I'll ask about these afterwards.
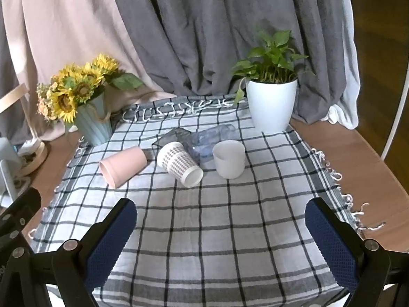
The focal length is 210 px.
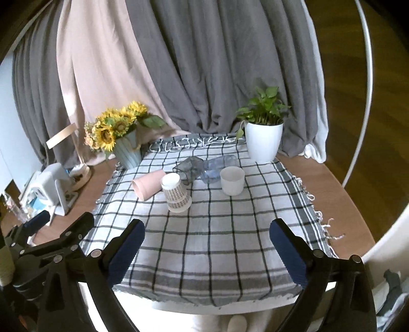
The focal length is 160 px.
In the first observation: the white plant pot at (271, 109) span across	12.0 cm.
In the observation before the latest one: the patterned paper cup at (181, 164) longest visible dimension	11.2 cm.
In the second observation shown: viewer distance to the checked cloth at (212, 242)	33.3 cm.
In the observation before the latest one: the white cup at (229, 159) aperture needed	6.3 cm.
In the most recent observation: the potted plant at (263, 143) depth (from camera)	49.3 cm.
